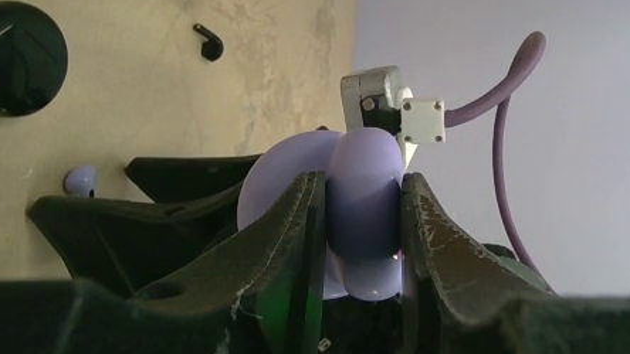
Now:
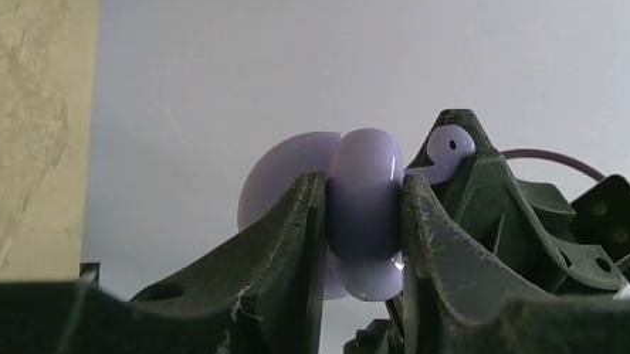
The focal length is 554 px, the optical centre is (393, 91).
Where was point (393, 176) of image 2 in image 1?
moved
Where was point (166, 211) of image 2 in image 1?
hidden
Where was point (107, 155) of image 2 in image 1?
hidden
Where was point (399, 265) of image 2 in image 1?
moved
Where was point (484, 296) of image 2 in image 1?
on the gripper
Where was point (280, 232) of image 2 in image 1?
on the gripper
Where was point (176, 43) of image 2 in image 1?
hidden
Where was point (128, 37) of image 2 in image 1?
hidden
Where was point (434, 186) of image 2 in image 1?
moved
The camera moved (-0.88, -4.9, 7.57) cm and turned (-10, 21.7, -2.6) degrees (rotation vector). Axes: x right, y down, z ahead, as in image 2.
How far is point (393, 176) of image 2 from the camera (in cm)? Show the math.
Match in image 1: it moved, so can't triangulate
Depth by eye ≈ 14.4 cm
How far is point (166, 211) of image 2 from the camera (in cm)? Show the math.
Match in image 1: hidden, so can't triangulate
Depth by eye ≈ 72.7 cm
